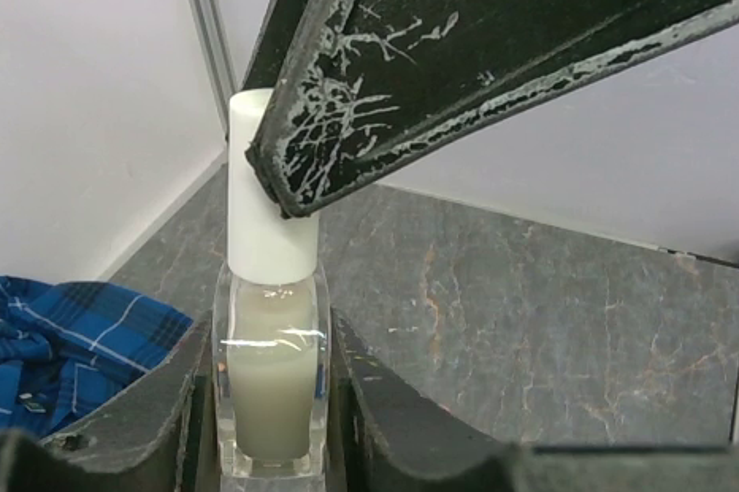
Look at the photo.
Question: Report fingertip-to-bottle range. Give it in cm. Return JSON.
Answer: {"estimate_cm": 4.2}

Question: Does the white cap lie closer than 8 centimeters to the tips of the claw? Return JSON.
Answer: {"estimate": true}

